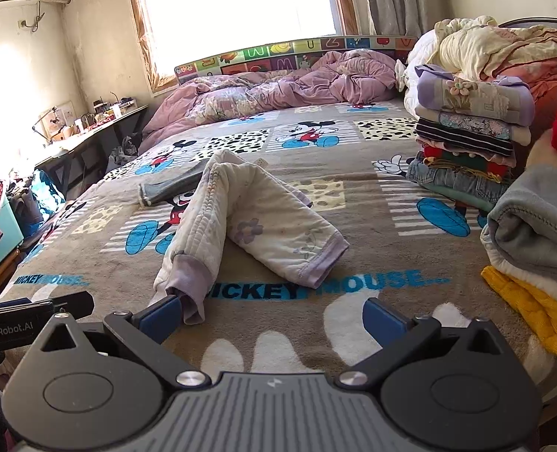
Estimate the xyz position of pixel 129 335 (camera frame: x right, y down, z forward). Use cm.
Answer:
(-4.5, 3.3, 7.1)

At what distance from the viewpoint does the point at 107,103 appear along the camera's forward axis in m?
1.785

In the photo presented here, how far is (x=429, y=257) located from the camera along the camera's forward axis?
0.361 metres

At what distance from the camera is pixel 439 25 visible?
708mm

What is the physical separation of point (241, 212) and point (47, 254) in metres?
0.590

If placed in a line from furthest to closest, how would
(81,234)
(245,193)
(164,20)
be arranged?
(164,20)
(81,234)
(245,193)

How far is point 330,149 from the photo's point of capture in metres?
0.767

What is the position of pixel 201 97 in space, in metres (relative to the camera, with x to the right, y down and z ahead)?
(-0.478, -0.812, 1.561)

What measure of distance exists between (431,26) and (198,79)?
5.369 feet

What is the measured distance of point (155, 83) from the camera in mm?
1755

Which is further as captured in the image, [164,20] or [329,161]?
[164,20]

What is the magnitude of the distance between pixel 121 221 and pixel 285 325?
0.534m

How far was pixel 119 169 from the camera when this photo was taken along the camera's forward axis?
114.3 cm

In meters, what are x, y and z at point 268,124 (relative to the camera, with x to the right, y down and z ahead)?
(-0.045, -0.453, 1.174)

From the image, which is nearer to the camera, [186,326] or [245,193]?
[186,326]

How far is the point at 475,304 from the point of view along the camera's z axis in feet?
0.903

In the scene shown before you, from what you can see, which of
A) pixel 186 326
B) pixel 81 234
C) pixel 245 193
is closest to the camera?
pixel 186 326

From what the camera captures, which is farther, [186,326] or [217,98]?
[217,98]

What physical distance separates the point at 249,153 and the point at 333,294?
632 millimetres

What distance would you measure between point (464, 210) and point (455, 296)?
0.226 meters

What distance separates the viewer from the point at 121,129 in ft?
6.339

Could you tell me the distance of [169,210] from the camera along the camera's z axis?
629 millimetres

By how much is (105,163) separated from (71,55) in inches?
43.78
